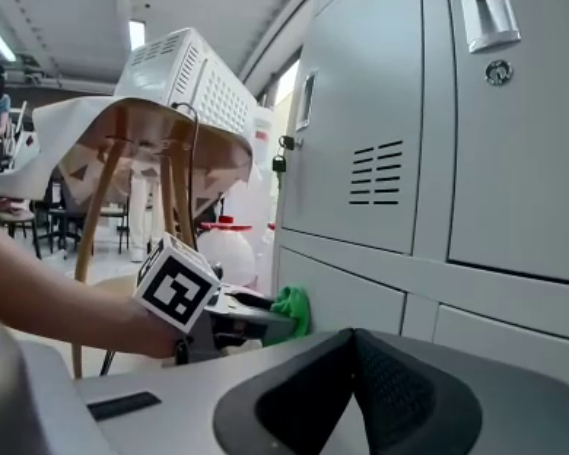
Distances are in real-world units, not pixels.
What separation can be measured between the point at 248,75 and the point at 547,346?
3729mm

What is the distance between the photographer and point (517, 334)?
75 millimetres

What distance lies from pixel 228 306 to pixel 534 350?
0.283 meters

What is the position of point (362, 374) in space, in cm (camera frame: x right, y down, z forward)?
(3.3, 7.1, 8.9)

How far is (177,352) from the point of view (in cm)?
24.3

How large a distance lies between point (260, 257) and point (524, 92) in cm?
112.2

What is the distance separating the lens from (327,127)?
285mm

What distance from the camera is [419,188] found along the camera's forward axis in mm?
152

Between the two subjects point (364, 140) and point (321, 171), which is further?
point (321, 171)

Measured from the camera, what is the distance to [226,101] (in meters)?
0.713

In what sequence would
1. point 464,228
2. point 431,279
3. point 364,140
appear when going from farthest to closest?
point 364,140 → point 431,279 → point 464,228

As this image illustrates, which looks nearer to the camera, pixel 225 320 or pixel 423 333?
pixel 423 333

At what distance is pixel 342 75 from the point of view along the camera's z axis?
0.862ft

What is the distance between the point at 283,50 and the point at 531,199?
306.6cm

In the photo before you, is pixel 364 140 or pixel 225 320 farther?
pixel 225 320

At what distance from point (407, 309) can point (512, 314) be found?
0.084 meters

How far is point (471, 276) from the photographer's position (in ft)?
0.354

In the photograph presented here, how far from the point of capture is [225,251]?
89.0cm

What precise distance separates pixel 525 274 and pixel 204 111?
2.522ft

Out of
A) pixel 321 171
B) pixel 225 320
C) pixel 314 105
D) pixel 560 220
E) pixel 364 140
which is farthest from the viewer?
pixel 314 105

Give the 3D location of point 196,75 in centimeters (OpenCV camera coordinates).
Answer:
(-27.1, -41.5, 56.4)

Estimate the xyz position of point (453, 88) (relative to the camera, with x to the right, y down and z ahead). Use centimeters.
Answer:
(12.4, -11.5, 12.1)

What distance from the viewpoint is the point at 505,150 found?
88 mm
